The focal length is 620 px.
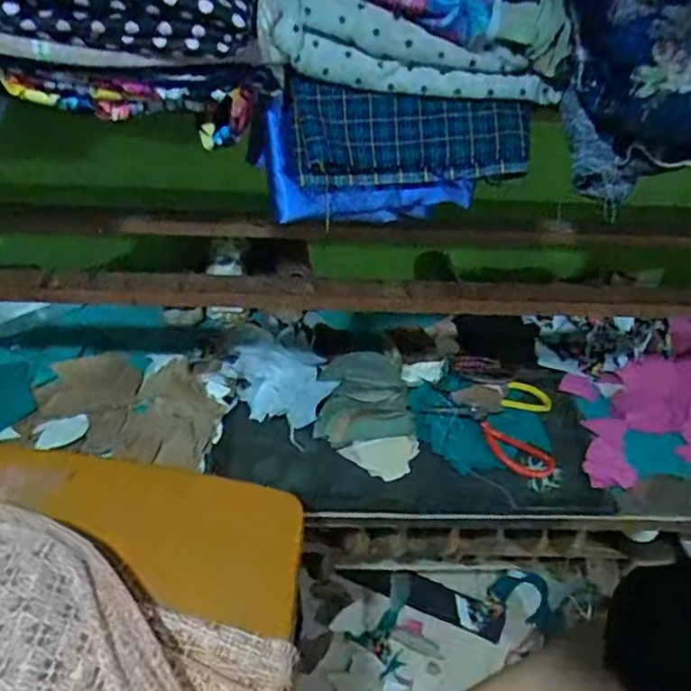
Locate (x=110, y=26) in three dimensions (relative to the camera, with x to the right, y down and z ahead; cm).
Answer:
(-16.6, -22.5, 44.0)

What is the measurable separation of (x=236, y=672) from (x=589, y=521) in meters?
0.507

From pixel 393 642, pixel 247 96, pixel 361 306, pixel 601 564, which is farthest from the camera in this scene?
pixel 393 642

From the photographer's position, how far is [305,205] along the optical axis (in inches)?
22.50

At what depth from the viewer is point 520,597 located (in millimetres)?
1377

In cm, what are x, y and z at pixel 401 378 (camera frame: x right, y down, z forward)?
(8.2, 4.8, 90.8)

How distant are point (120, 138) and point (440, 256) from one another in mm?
544

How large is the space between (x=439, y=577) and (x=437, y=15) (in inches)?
47.82

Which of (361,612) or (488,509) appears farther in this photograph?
(361,612)

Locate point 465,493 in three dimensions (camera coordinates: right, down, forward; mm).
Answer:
(159, 196, 822)

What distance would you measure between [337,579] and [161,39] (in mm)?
1179

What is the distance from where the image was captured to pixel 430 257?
107.7 centimetres

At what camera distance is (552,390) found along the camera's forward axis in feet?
3.168

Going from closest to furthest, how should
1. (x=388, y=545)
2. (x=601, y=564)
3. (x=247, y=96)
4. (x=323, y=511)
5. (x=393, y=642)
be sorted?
1. (x=247, y=96)
2. (x=323, y=511)
3. (x=388, y=545)
4. (x=601, y=564)
5. (x=393, y=642)

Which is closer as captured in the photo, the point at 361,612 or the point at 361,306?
the point at 361,306

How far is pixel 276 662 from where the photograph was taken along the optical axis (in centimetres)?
57.4

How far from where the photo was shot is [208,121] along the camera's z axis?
1.753ft

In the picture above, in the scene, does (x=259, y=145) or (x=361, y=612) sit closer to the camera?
(x=259, y=145)

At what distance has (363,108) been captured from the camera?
1.771 ft

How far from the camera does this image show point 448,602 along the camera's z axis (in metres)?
1.351

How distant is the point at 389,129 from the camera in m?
0.550

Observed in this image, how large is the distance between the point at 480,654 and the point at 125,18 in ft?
4.236

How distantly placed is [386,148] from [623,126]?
0.195 m
